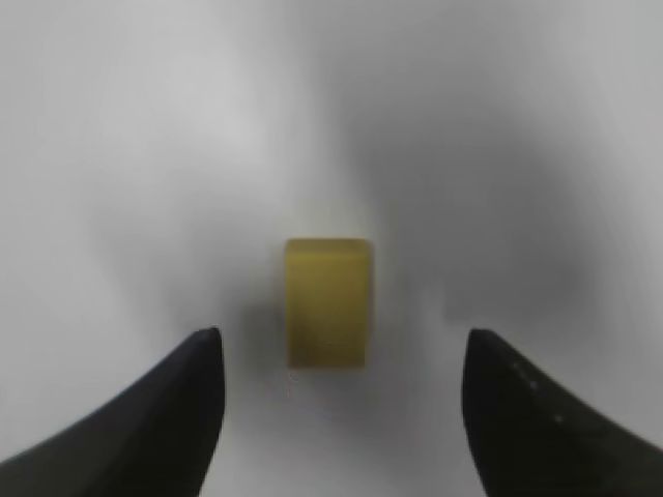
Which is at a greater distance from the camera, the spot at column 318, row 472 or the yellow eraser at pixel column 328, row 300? the spot at column 318, row 472
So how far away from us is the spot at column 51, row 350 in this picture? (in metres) 0.146 m
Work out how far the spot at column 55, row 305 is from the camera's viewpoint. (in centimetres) 14.2 cm
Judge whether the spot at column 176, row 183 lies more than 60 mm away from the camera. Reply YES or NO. YES
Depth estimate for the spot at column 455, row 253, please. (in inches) 5.4 in
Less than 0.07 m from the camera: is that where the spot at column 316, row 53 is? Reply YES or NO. NO
